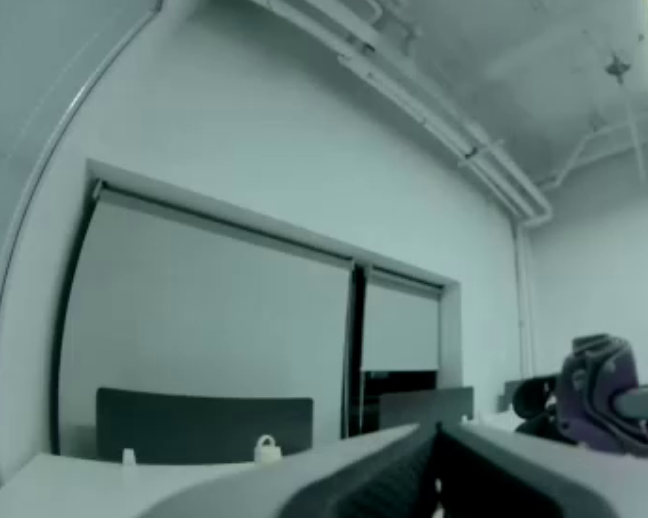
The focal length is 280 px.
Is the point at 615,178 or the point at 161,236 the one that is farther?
the point at 615,178

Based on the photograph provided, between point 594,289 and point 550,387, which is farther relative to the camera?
point 594,289

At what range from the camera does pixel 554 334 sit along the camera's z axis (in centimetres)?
217.4

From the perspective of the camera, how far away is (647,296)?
56.28 inches

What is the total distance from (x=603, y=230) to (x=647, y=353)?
132.9 centimetres

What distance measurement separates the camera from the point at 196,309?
4.185ft

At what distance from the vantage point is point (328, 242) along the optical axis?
155.8 centimetres

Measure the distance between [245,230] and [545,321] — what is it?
289.2cm

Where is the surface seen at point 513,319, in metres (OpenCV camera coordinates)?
(1.775, 0.572, 2.250)

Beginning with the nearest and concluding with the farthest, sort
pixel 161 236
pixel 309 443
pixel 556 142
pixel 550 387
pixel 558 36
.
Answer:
pixel 550 387
pixel 309 443
pixel 161 236
pixel 558 36
pixel 556 142

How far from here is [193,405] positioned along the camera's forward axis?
99.7 centimetres

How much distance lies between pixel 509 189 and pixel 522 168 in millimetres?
823

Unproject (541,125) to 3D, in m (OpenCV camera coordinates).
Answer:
(2.083, -1.467, 2.202)

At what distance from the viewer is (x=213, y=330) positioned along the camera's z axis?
128.5 centimetres

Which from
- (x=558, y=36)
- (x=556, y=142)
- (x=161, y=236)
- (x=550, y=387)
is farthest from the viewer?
(x=556, y=142)

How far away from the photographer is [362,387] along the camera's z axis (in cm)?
158.7

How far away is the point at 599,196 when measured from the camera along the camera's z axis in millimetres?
2042

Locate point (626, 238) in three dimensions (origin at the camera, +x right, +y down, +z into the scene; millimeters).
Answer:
(2821, -291, 1716)

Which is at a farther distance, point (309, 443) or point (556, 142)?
point (556, 142)

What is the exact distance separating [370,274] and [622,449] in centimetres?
167.8

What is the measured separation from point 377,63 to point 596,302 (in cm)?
288.4

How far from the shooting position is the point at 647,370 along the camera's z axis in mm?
1269

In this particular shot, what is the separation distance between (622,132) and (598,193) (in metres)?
0.723
